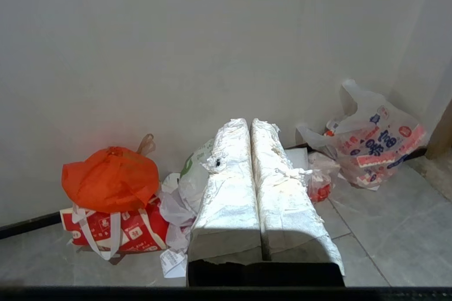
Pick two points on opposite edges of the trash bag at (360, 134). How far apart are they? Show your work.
Physical size ≈ 25.8 cm
Edge pixels: (336, 160), (389, 103)
Size in the image = sqrt((389 - 336)^2 + (160 - 103)^2) = 78 px
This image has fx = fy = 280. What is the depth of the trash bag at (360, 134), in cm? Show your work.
Depth = focal length * physical size / size in the image = 280 * 25.8 / 78 = 92.6 cm
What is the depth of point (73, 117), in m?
0.763
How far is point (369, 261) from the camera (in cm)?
80.7
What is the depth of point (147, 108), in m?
0.811
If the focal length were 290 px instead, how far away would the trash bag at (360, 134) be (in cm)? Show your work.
Depth = focal length * physical size / size in the image = 290 * 25.8 / 78 = 95.9 cm
